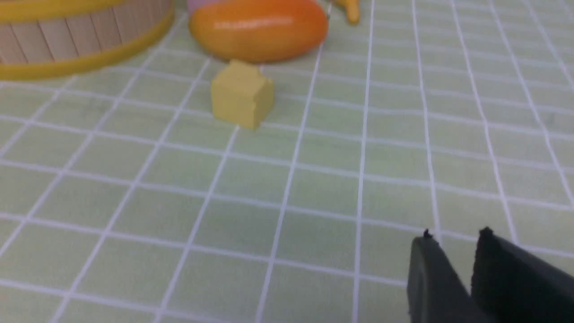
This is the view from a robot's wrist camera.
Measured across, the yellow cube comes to 5 centimeters.
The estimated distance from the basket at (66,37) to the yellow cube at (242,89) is 15 centimeters.
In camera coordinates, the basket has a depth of 32 centimeters.
